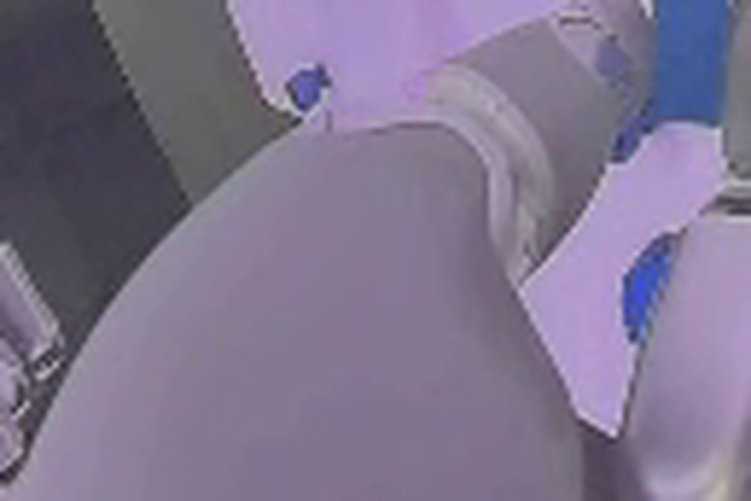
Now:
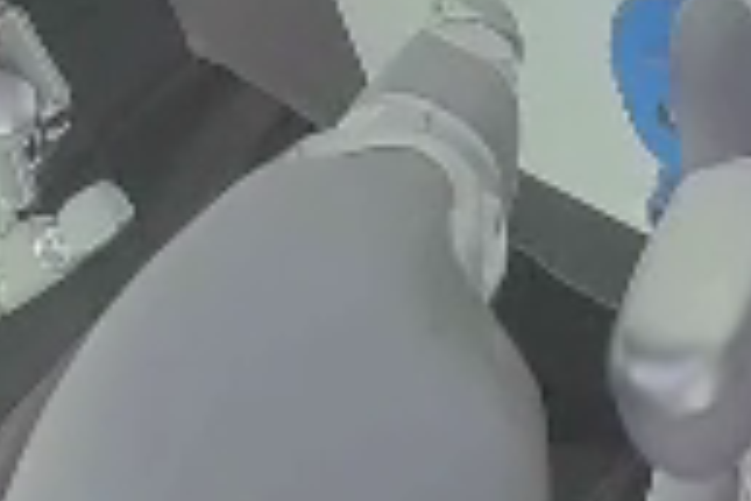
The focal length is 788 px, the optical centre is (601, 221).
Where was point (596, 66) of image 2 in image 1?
[607, 317]
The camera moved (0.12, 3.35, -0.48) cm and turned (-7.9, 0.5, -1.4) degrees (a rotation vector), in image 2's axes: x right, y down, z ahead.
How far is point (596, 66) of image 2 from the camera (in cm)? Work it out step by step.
In image 1: (607, 317)
Lens distortion: too large to triangulate
Depth by eye ≈ 28.3 cm
